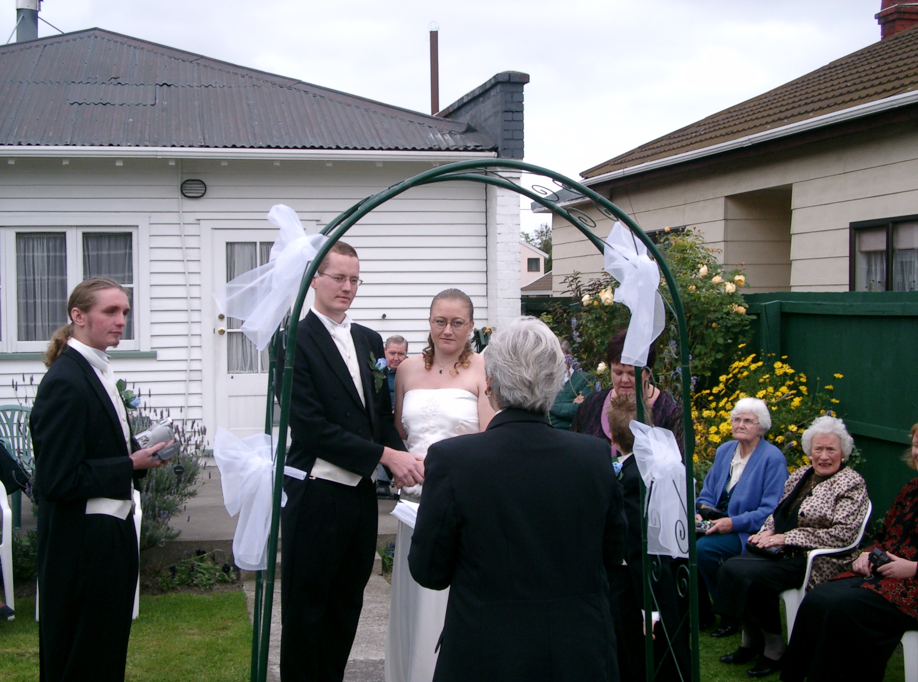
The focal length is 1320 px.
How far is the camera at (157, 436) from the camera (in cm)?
425.0
